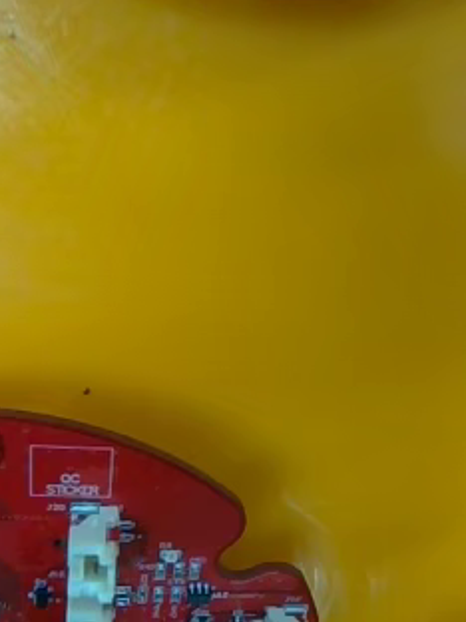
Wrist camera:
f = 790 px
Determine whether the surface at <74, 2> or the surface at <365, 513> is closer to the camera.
the surface at <74, 2>

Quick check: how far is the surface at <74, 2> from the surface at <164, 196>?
2.4 cm

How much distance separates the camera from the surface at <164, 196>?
9.9 cm

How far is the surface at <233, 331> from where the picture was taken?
10.5 cm

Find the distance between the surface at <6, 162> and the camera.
9.6 cm

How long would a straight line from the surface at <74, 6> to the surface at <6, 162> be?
1.9 cm

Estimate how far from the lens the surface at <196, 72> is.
9.6 cm

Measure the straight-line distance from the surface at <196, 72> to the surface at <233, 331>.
3.3 cm

